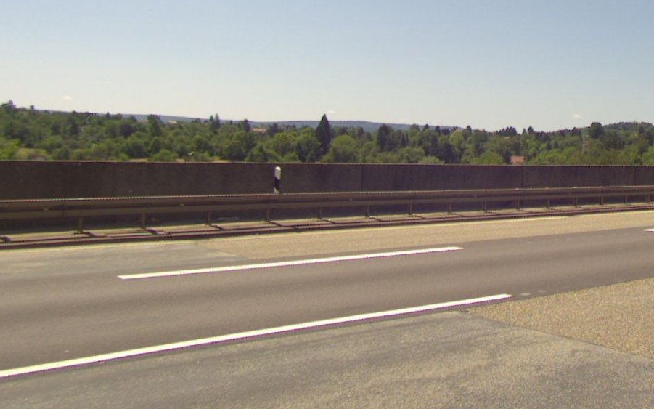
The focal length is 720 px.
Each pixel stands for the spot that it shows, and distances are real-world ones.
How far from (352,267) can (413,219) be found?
7.38 m

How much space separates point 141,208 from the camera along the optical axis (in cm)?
1480

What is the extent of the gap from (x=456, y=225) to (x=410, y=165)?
2.97m

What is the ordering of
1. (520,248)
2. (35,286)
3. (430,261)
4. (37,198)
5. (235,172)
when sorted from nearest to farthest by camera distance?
(35,286), (430,261), (520,248), (37,198), (235,172)

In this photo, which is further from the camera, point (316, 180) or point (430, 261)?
point (316, 180)

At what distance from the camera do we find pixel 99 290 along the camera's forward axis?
8895 millimetres

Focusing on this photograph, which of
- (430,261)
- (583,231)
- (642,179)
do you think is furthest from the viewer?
(642,179)

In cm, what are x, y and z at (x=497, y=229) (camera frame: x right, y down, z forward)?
(385, 56, 1592)

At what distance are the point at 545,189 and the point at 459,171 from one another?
2662 mm

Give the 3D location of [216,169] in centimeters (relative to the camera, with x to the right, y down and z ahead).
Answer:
(-238, -76, 1676)

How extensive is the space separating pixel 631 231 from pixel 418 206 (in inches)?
241

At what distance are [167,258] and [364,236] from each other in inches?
174

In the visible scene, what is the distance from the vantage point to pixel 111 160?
51.3 feet

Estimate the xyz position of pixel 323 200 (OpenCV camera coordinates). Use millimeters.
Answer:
(-28, -104, 16874)

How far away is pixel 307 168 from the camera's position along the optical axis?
58.9ft

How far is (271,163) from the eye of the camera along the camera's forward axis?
17.4 m

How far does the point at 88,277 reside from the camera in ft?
32.1

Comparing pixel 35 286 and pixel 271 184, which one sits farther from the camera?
pixel 271 184

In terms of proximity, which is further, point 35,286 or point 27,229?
point 27,229

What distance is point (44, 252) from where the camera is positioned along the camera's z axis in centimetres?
1256

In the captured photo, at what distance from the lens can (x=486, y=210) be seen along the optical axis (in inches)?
781

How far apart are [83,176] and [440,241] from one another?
721 cm

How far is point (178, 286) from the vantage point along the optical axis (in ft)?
29.7
